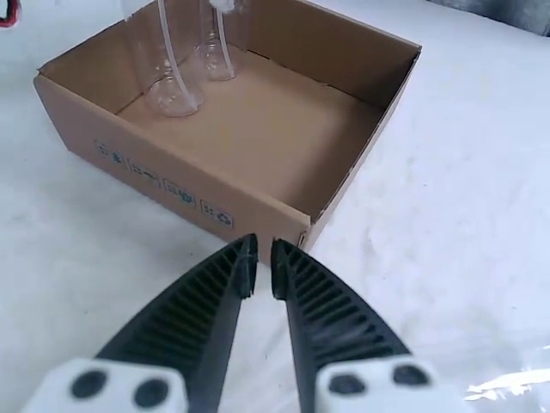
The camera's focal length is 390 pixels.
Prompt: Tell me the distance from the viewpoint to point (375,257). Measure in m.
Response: 0.216

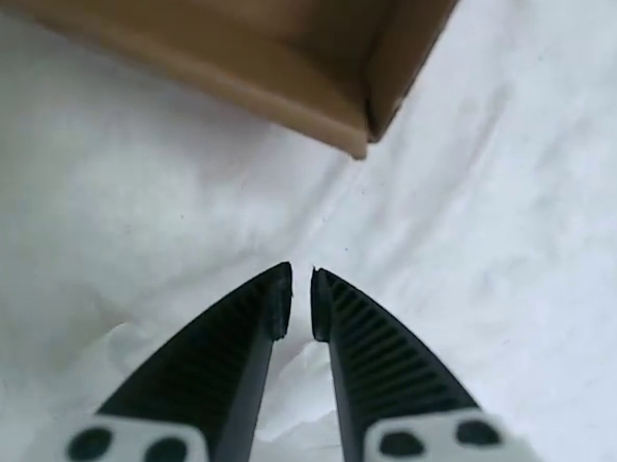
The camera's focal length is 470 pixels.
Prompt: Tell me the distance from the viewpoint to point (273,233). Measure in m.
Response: 0.152

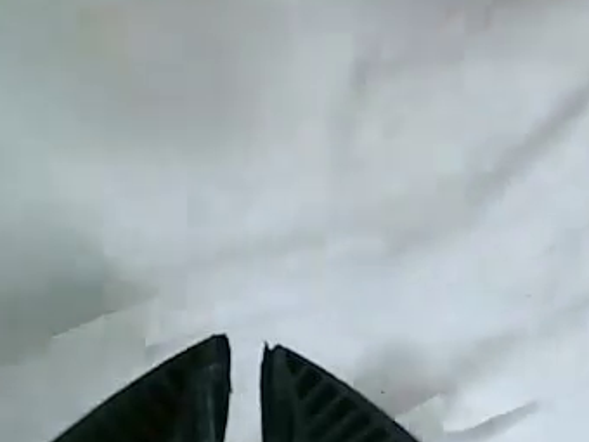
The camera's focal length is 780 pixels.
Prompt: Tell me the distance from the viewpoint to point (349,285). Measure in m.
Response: 0.161

